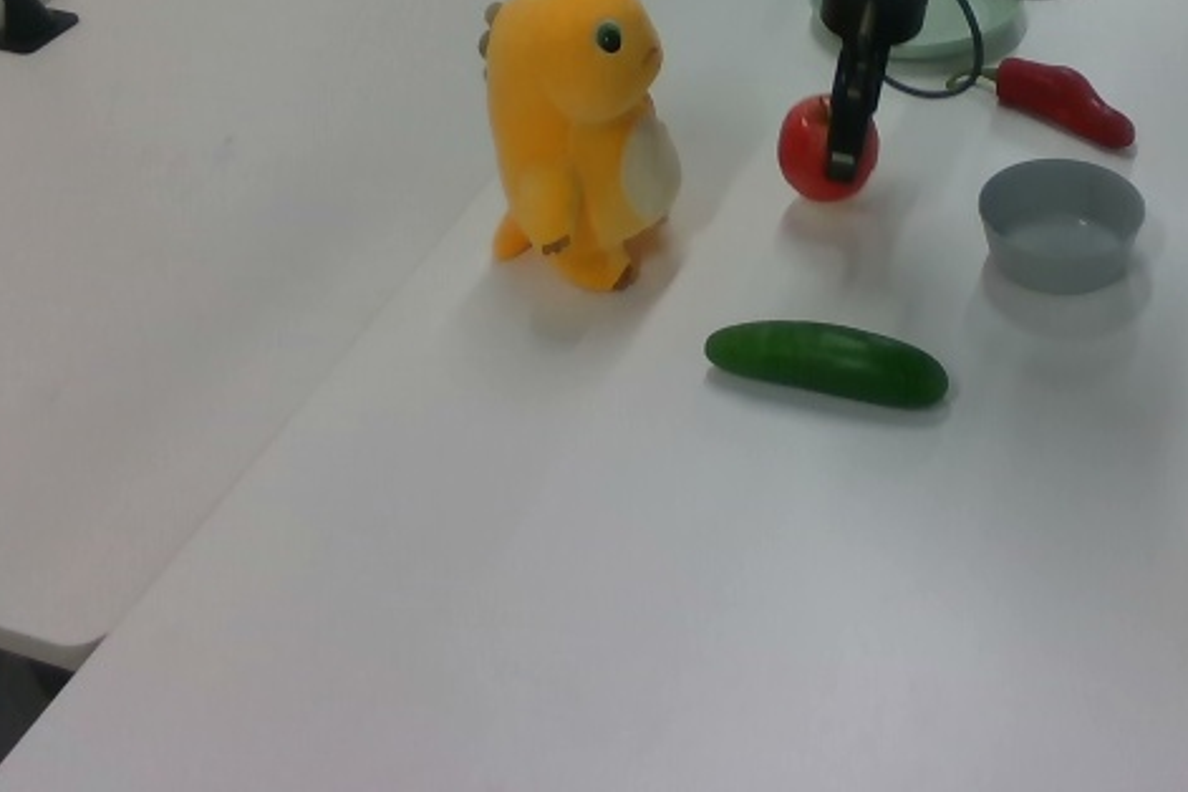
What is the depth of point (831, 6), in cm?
106.1
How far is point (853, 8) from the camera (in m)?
1.045
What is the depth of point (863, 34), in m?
1.054
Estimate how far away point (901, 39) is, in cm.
106.1
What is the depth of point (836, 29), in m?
1.065
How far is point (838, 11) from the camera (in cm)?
105.5
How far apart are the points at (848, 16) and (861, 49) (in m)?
0.026
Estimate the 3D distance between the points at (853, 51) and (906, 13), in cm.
4.6
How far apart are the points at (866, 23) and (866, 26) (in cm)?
0.2
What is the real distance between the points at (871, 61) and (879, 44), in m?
0.015
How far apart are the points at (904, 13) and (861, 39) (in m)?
0.035
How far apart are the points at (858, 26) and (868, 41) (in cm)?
1.3
